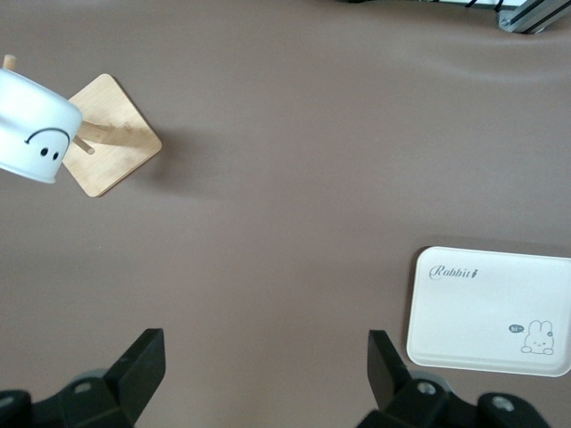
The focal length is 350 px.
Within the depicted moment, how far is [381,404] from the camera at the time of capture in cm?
12.9

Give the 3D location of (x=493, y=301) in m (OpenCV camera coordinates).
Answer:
(0.376, 0.154, 0.628)

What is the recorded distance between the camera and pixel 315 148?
613 mm

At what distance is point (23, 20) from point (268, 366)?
0.754 m

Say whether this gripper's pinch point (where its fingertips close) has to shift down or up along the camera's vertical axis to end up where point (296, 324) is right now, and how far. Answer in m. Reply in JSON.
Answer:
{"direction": "down", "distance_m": 0.133}

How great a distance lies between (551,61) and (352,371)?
65.7 centimetres

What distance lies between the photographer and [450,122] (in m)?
0.609

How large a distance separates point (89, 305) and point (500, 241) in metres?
0.760

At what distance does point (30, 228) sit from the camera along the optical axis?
0.624 metres

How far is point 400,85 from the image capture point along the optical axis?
605 mm

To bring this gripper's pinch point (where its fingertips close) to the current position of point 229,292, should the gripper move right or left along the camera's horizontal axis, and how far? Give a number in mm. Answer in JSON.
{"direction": "left", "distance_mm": 97}

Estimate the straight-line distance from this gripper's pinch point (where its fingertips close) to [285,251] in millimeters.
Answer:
462

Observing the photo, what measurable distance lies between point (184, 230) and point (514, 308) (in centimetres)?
62.0

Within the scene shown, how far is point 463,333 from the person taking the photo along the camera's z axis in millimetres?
632

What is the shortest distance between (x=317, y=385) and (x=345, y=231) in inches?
11.57

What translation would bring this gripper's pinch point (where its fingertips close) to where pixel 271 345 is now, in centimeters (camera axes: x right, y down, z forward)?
(-2.1, 17.4, 47.3)

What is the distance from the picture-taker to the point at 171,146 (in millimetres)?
613

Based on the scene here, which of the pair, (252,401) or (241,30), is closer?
(241,30)

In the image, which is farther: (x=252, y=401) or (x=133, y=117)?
(x=252, y=401)

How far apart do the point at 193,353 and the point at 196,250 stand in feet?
0.638

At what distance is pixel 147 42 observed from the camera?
0.601m

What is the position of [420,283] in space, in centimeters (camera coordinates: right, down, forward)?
(24.0, 11.9, 62.6)

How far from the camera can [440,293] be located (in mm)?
627

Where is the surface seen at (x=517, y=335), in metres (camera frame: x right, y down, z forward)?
(0.422, 0.218, 0.633)
